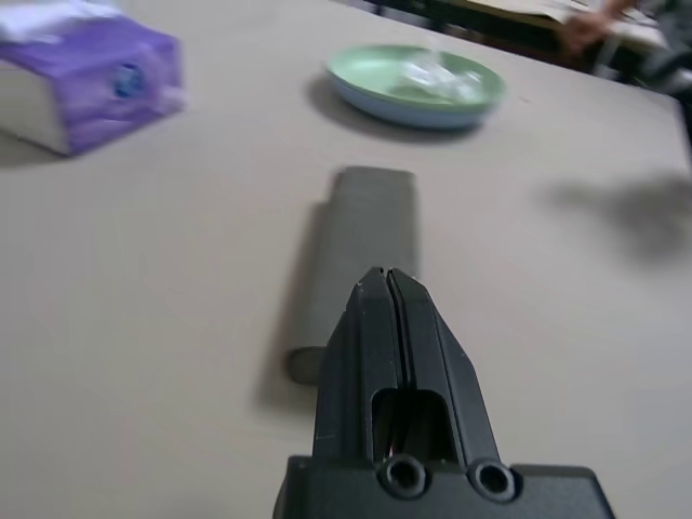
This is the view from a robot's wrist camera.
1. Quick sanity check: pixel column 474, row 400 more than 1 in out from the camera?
yes
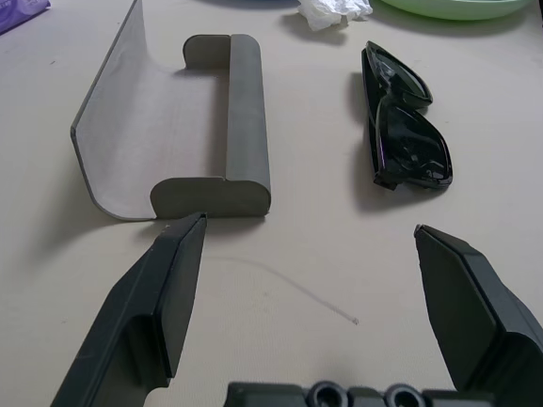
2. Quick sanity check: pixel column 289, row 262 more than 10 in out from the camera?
no
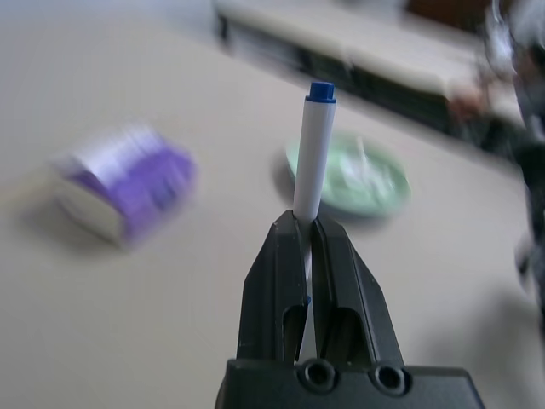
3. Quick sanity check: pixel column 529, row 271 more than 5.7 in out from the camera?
yes
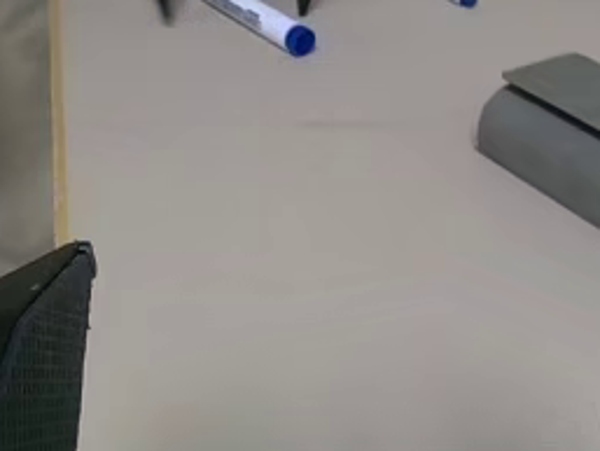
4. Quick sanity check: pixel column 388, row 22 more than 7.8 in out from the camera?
yes
